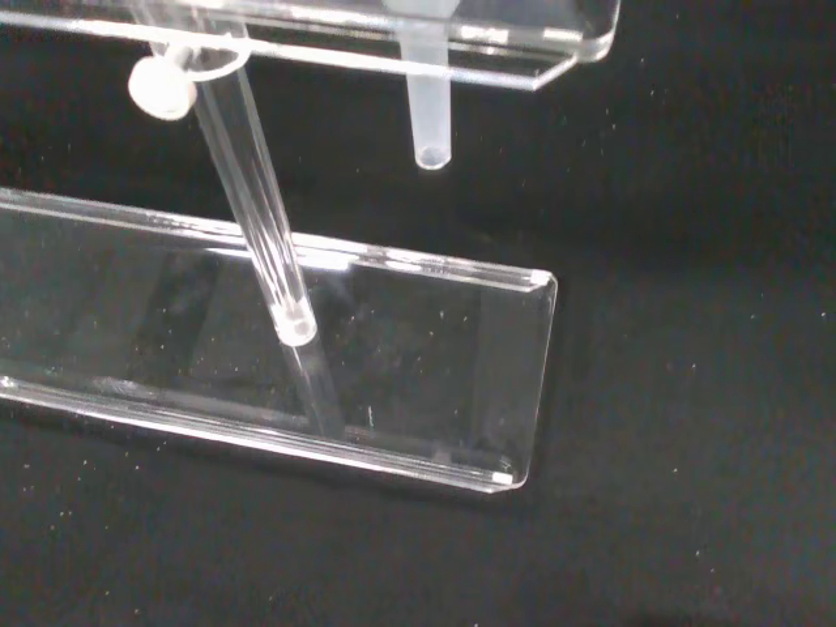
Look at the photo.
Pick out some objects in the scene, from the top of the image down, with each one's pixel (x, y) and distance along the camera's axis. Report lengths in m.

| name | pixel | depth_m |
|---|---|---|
| translucent white tube | [429, 97] | 0.199 |
| clear plastic tube | [225, 107] | 0.214 |
| clear acrylic rack | [251, 331] | 0.324 |

